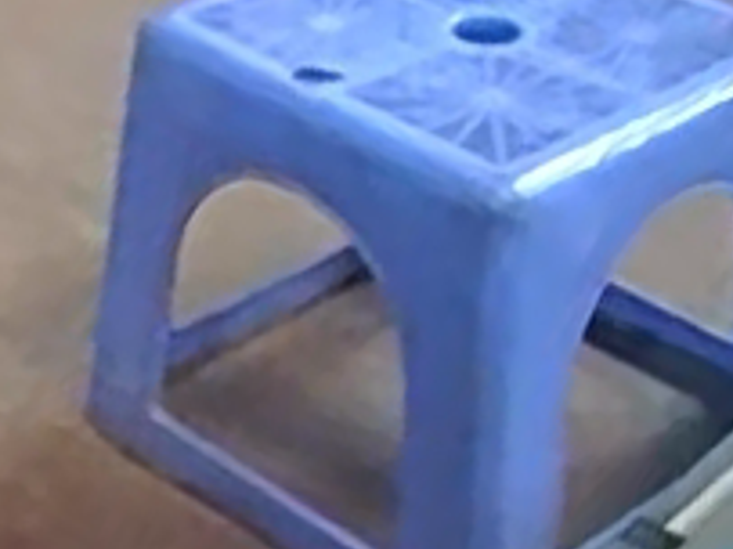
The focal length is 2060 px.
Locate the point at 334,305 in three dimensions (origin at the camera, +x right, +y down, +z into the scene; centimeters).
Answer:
(-1.7, 1.6, 106.9)

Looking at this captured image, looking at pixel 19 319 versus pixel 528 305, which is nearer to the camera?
pixel 528 305

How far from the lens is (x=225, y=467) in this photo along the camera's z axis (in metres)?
0.911

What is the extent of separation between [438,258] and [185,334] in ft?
1.036

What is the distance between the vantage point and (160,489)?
0.939 m

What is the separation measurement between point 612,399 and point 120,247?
0.263 metres

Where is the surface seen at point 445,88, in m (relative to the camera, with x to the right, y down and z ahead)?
(0.032, -0.076, 0.838)

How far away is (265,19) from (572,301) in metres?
0.185

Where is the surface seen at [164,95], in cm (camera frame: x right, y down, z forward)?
(-8.5, -7.5, 87.1)

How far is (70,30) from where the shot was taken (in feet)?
4.400

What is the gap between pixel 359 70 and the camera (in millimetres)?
844

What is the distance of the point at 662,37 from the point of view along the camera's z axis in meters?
0.880

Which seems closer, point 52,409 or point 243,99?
point 243,99

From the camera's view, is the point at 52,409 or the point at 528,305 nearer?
the point at 528,305

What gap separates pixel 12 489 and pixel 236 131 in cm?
21.1

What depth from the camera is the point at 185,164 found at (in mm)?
870

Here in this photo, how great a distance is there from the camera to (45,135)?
1222 mm

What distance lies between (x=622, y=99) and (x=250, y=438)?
0.238m

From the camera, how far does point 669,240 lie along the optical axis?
3.917 ft

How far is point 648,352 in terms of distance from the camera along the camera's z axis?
1042 mm

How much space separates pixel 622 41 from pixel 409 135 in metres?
0.140
